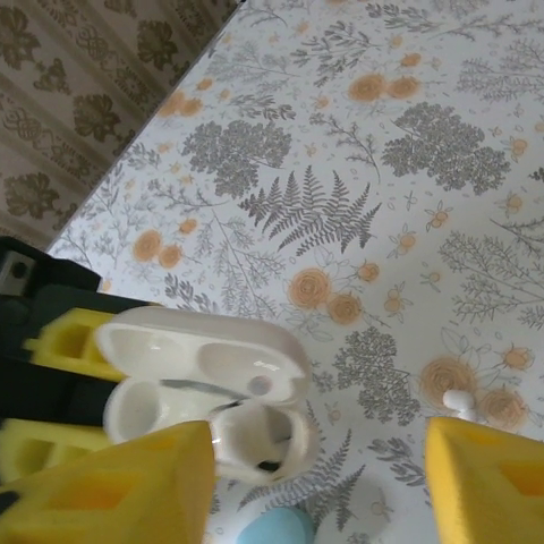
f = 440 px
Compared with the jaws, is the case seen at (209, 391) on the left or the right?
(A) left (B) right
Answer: A
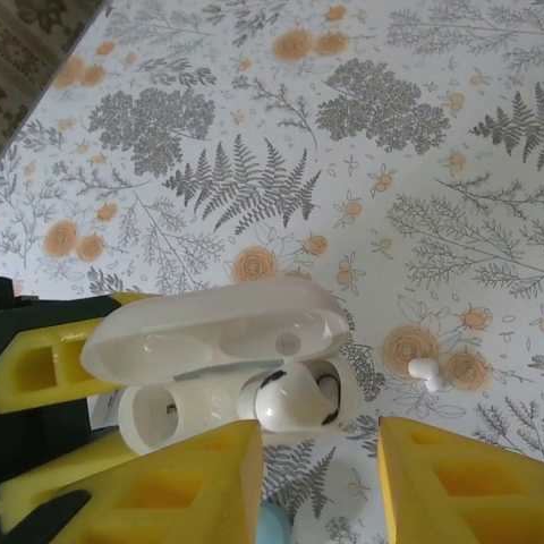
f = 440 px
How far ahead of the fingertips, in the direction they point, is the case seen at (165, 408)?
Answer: 2.0 cm
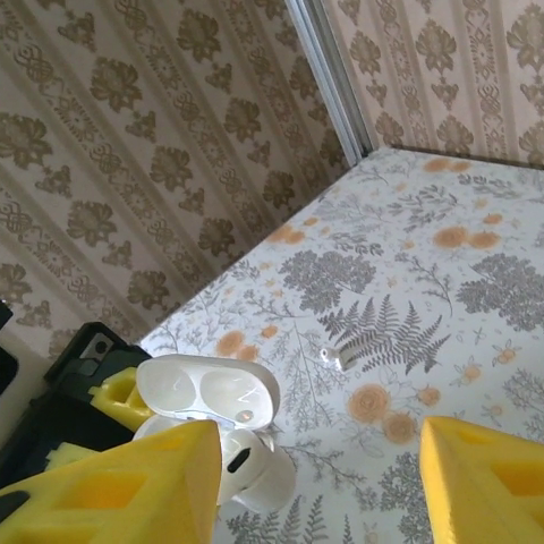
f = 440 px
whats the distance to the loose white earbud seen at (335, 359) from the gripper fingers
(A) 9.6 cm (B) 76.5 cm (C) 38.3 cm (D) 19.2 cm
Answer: C
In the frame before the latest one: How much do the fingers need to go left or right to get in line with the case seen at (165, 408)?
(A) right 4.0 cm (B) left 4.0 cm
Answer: B
